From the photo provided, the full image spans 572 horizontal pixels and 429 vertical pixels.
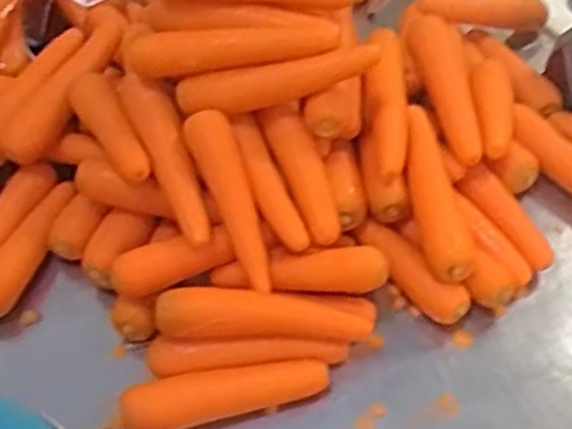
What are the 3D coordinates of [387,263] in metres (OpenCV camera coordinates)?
(0.089, 0.043, 0.670)

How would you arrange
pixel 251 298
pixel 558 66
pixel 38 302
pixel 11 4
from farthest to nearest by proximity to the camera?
pixel 11 4, pixel 558 66, pixel 38 302, pixel 251 298

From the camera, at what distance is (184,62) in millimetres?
732

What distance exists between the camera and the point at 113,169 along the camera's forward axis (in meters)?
0.754

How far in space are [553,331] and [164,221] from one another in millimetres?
392

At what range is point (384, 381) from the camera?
0.676 meters

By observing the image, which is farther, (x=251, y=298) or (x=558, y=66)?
(x=558, y=66)

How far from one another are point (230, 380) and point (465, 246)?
23.8 cm

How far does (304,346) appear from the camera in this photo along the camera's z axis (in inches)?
26.45

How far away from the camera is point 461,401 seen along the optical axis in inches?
25.89

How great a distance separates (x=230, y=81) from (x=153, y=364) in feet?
0.864

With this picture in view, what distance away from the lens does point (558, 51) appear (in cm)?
86.7

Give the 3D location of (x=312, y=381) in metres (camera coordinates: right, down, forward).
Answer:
(0.023, 0.146, 0.660)

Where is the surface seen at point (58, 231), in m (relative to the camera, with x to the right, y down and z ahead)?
(-0.222, 0.019, 0.785)

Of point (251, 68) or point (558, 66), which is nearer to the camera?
point (251, 68)

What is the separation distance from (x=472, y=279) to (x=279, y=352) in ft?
0.620

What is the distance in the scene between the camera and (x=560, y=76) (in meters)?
0.876

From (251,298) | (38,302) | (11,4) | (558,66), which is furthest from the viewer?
(11,4)

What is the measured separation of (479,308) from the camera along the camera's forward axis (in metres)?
0.717

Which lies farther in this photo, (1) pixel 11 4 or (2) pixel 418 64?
(1) pixel 11 4

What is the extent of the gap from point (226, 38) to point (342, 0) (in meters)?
0.127

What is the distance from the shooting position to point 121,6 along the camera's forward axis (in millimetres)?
1044

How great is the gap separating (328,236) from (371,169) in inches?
3.25
